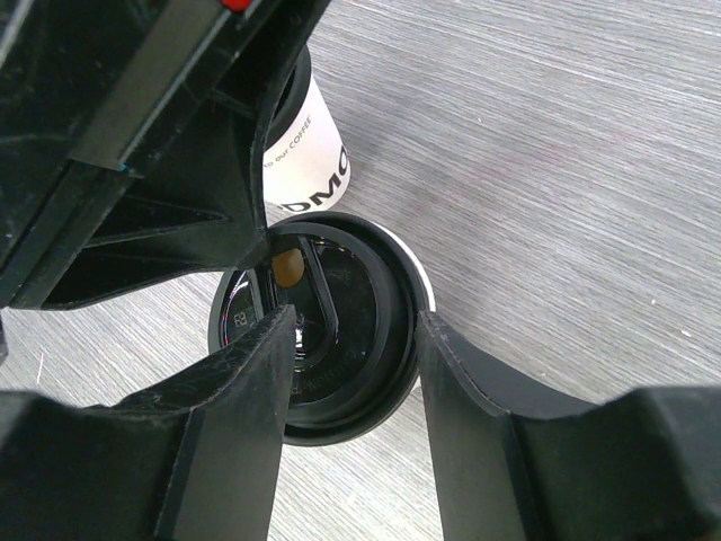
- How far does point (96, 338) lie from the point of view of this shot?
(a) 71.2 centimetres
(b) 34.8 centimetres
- (b)
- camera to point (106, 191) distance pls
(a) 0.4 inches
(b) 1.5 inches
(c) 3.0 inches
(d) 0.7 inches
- (c)
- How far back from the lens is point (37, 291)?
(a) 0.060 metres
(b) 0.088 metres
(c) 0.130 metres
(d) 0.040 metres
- (b)
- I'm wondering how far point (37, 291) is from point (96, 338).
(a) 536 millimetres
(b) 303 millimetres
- (b)
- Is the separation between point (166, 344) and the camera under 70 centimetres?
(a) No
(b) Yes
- (b)
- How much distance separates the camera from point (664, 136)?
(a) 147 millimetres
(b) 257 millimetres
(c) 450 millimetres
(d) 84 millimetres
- (b)
